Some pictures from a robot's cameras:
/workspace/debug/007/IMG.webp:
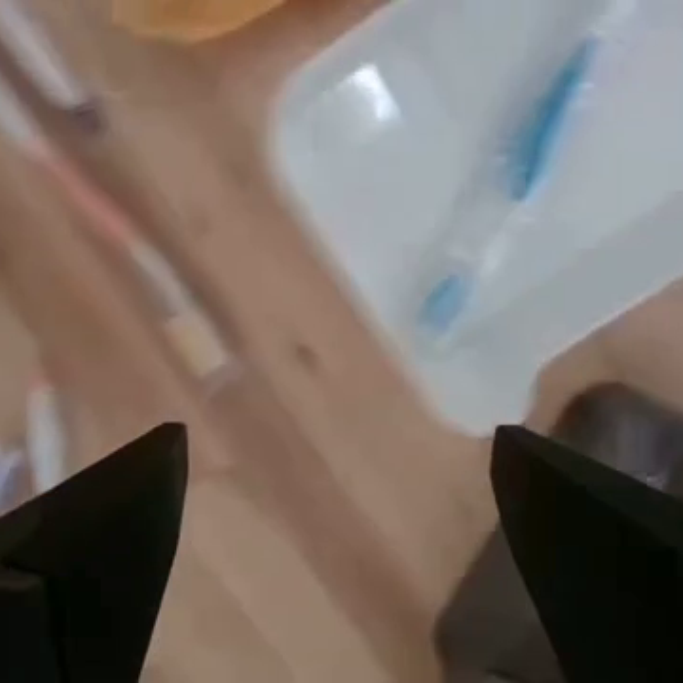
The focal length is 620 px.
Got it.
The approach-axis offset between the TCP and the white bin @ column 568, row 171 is 18 centimeters.
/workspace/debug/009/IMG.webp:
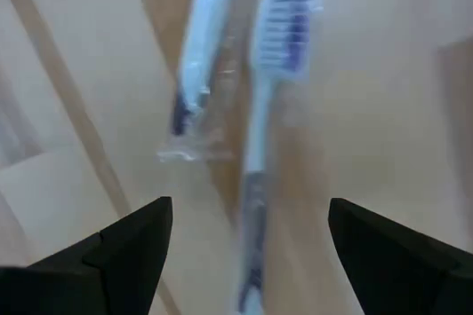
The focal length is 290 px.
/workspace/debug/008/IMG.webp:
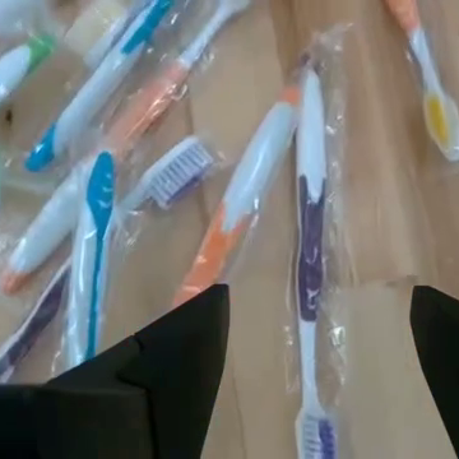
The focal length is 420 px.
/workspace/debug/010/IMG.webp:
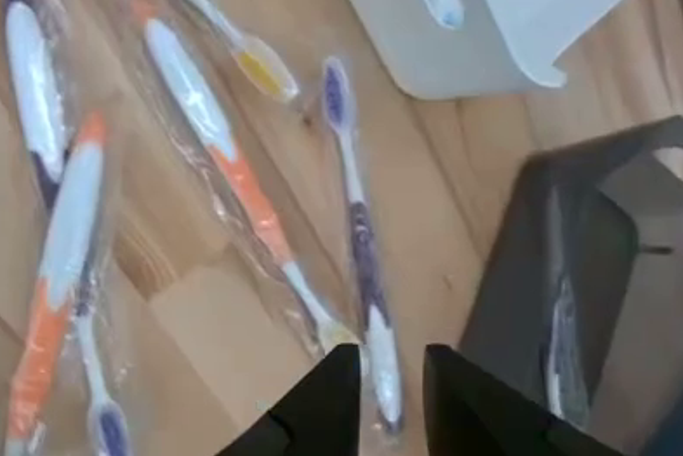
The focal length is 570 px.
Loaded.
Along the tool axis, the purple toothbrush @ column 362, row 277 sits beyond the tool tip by 16 centimeters.
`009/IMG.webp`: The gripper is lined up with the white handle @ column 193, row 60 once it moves 2 centimeters left and 5 centimeters up.
